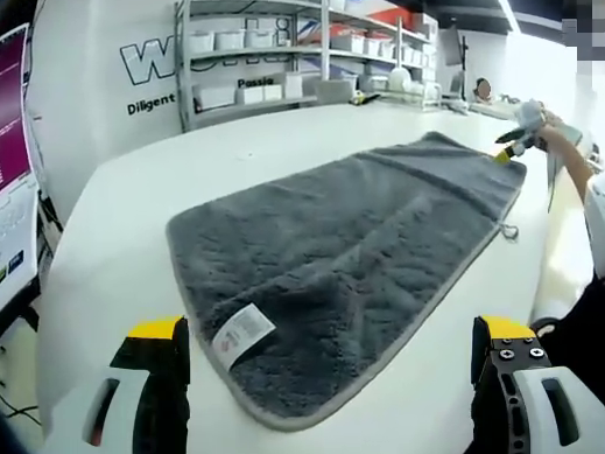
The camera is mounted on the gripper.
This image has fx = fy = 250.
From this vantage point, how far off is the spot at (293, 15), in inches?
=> Maybe 92 inches.
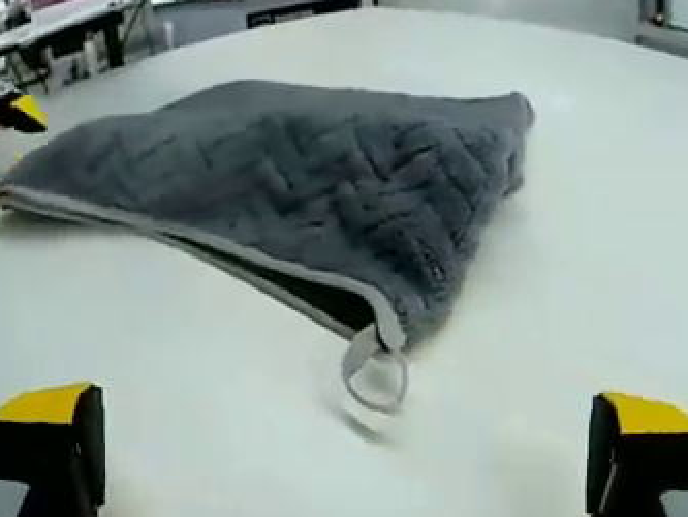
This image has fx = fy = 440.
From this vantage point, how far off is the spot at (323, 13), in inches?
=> Maybe 96 inches.
